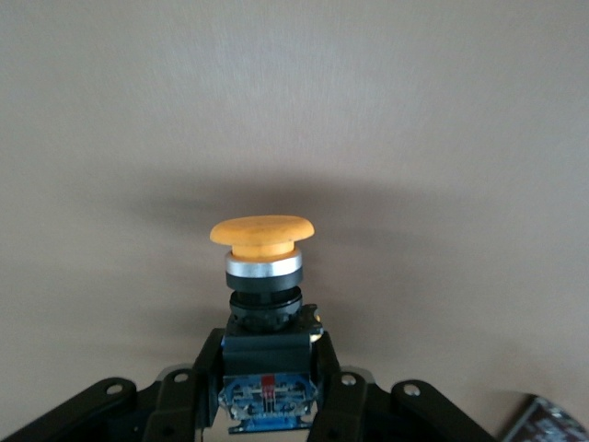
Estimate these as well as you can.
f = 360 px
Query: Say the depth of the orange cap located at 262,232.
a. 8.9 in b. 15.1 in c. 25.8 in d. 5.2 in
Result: d.
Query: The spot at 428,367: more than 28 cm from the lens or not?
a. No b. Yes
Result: a.
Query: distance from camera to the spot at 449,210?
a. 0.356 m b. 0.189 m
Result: b.
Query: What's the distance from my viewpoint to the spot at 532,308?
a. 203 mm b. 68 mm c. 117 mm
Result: a.
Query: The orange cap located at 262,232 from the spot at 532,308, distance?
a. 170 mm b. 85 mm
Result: a.
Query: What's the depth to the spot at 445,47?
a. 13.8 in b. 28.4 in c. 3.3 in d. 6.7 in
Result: d.
